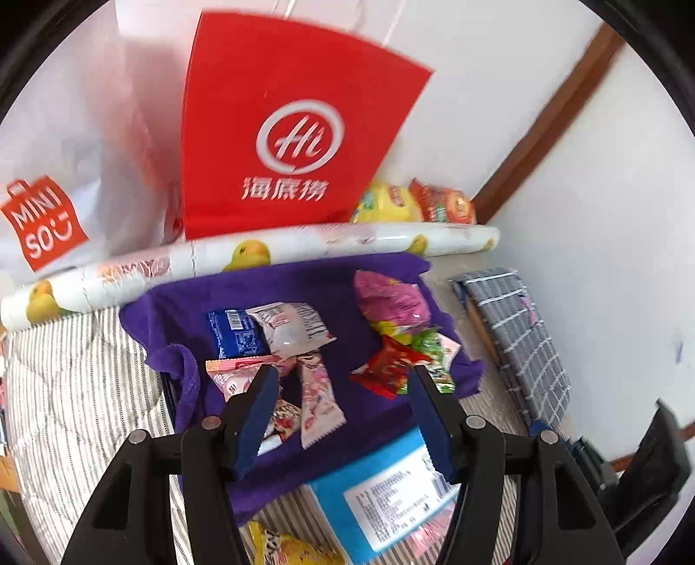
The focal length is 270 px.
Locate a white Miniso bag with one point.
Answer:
[44,217]

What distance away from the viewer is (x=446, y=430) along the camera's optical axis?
7.2 cm

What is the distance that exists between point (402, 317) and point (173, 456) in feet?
0.824

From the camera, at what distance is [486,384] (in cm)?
35.0

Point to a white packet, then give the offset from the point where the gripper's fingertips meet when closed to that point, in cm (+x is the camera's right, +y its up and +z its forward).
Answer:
(291, 326), offset (-4.8, 1.1, 11.8)

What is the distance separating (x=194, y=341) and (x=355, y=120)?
0.268 m

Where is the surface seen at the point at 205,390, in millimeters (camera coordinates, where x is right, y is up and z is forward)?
(-125, -81, 212)

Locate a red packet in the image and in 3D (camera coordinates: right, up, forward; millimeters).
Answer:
(389, 370), at (46, -67, 253)

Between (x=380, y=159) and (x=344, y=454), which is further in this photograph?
(x=380, y=159)

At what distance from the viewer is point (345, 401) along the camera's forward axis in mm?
261

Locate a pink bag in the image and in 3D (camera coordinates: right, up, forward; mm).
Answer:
(391, 300), at (52, 1, 285)

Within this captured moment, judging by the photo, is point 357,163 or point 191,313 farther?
point 357,163

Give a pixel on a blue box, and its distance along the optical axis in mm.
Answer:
(378, 491), 169 mm

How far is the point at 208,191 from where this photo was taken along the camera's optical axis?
23.0 cm

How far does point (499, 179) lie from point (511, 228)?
0.452ft

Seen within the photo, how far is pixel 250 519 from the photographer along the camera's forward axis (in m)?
0.165

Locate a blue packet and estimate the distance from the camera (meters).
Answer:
[233, 333], 0.238 meters

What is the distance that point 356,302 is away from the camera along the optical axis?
0.329 metres

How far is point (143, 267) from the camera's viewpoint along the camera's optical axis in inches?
7.81

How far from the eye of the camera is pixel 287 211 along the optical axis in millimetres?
300

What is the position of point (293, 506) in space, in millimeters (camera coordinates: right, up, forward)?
(-45, -185, 187)

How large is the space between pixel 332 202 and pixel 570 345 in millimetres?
664

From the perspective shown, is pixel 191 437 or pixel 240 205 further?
pixel 240 205
